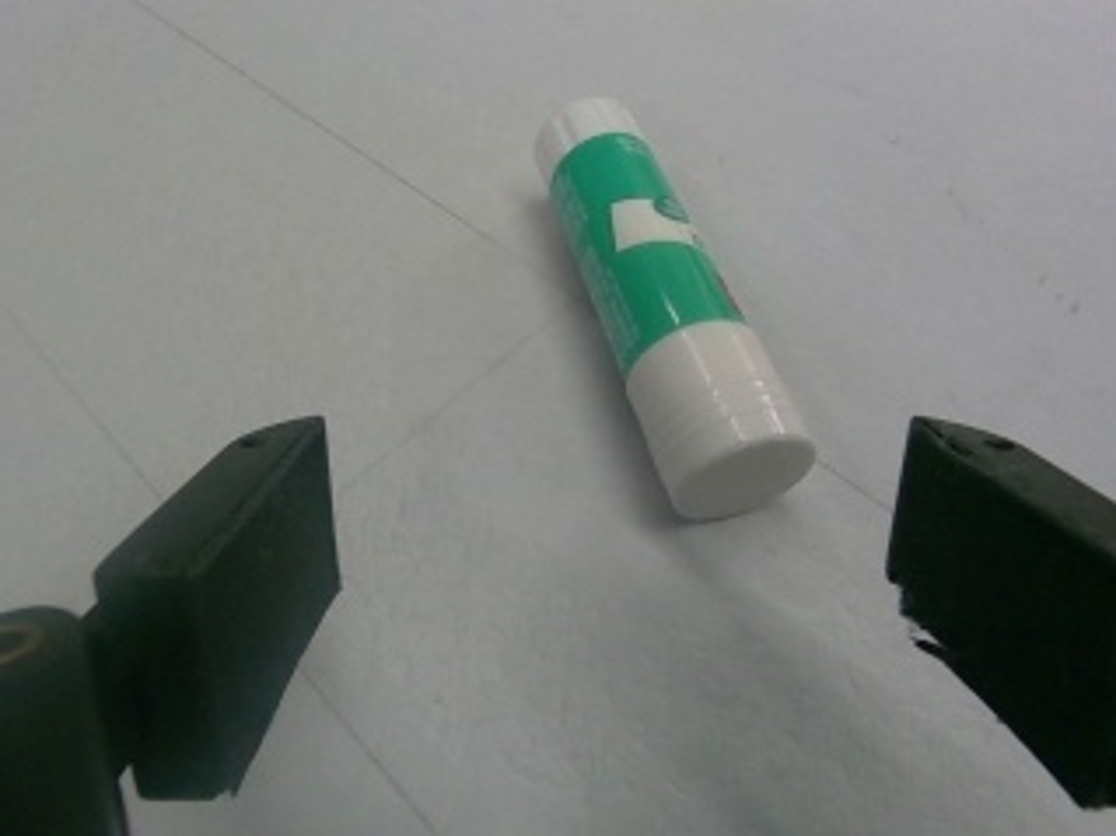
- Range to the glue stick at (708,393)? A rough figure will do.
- Depth: 13 centimeters.
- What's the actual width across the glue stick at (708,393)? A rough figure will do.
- About 2 centimeters, judging by the image.
